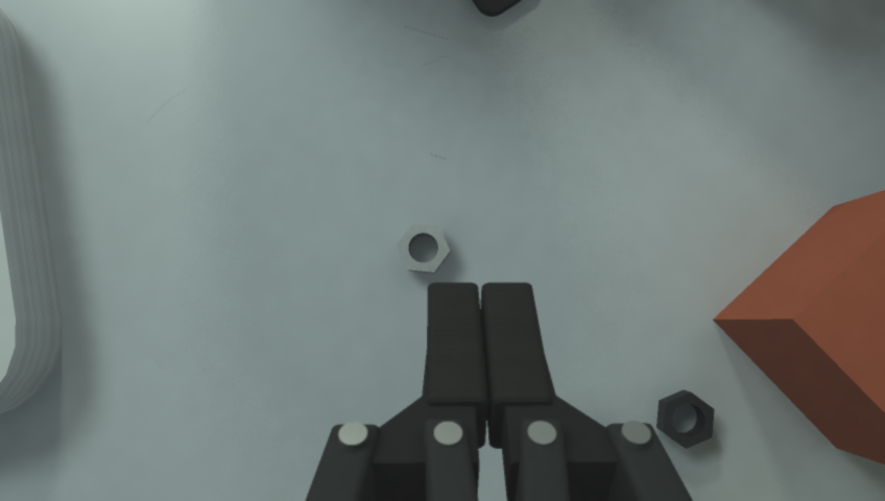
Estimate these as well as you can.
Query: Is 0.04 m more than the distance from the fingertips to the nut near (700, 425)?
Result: no
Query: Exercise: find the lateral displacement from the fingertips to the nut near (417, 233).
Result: 0.014 m left, approximately.
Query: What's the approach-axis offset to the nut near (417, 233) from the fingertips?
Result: 0.044 m along the approach axis.
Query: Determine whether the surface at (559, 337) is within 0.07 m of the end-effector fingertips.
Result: yes
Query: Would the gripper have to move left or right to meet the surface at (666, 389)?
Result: I'd say right.
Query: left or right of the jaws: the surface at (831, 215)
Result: Going by the photo, right.
